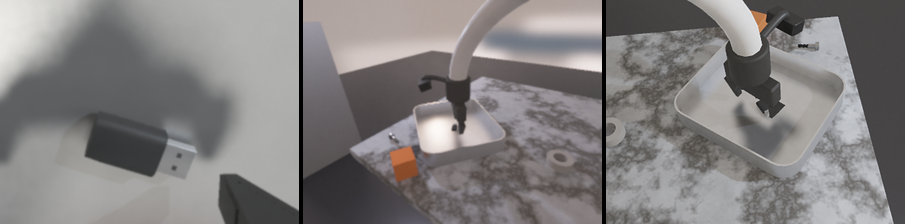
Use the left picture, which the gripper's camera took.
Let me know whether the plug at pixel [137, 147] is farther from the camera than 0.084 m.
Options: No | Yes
Yes
